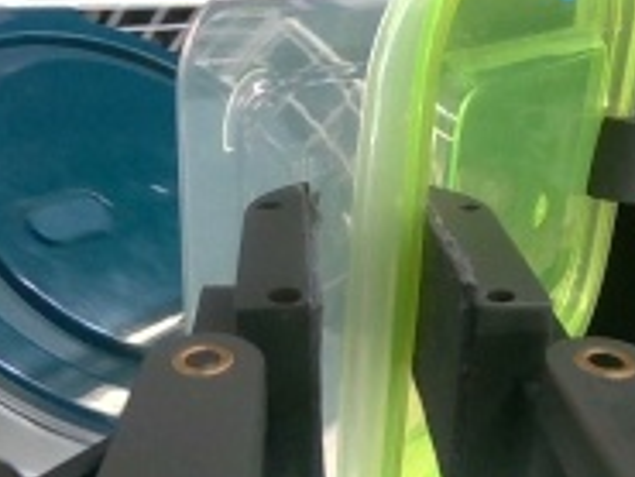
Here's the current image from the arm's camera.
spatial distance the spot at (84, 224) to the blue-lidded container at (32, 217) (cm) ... 1.3
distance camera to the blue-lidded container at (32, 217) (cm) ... 18.0
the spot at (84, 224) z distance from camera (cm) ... 18.8
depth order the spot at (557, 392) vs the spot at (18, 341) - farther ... spot at (18, 341)
